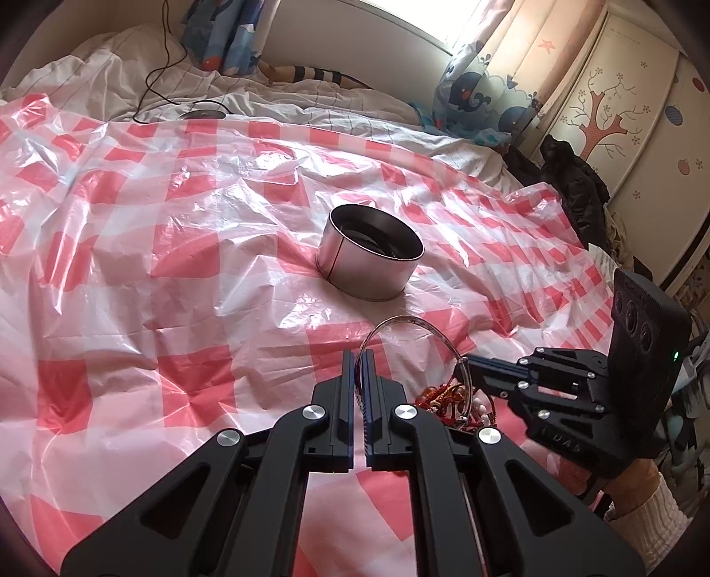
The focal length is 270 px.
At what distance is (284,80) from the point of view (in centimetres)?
66.2

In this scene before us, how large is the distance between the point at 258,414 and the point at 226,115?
55.2 centimetres

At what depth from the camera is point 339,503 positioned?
0.119 metres

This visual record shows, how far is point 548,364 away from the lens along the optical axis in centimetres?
16.0

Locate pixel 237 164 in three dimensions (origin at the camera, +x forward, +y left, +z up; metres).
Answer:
(0.305, 0.148, 0.161)

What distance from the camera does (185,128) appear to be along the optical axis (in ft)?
1.113

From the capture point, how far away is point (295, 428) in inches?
2.82

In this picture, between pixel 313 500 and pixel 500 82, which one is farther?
pixel 500 82

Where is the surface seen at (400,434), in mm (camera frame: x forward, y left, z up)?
(74, -15, -44)

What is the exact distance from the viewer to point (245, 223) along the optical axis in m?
0.236

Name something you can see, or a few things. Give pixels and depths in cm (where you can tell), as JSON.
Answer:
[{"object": "wardrobe", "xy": [621, 111]}, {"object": "checkered plastic sheet", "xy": [187, 284], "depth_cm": 17.2}]

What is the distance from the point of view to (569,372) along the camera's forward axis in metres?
0.147

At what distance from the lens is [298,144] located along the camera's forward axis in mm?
413

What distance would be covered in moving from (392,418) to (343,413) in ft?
0.052

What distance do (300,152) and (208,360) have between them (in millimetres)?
335

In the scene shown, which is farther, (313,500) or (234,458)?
(313,500)

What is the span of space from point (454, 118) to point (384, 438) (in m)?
1.436

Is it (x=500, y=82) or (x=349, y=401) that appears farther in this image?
(x=500, y=82)
